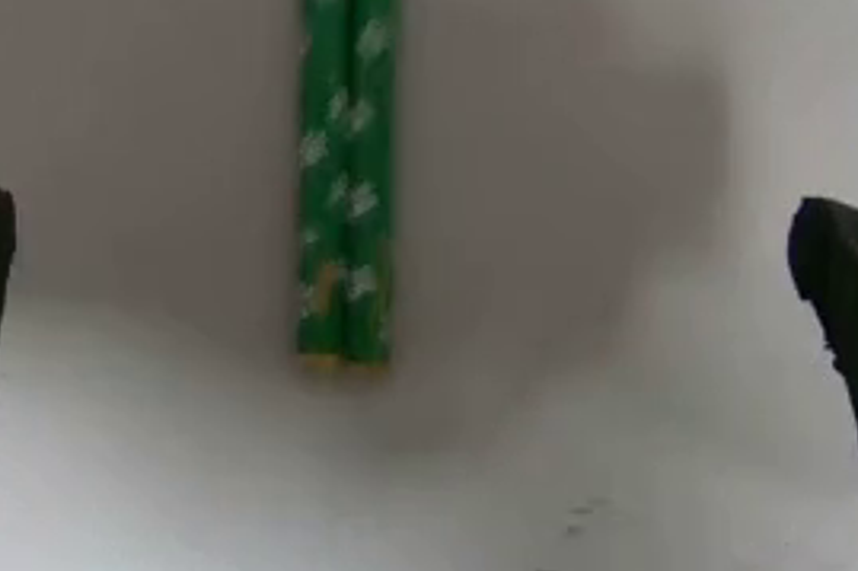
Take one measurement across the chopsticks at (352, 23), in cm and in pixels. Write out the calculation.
True size ≈ 1.4 cm
Opposite edges: (302, 22), (398, 24)
Apparent size = √((398 - 302)² + (24 - 22)²) = 96 px
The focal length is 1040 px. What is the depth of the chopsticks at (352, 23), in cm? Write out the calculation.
Distance from the camera = focal length · true size / apparent size = 1040 · 1.4 / 96 = 15.2 cm
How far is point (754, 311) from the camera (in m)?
0.158
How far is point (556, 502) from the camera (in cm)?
16.3
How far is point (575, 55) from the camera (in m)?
0.150
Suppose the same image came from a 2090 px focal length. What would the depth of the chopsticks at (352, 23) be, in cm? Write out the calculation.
Distance from the camera = focal length · true size / apparent size = 2090 · 1.4 / 96 = 30.5 cm
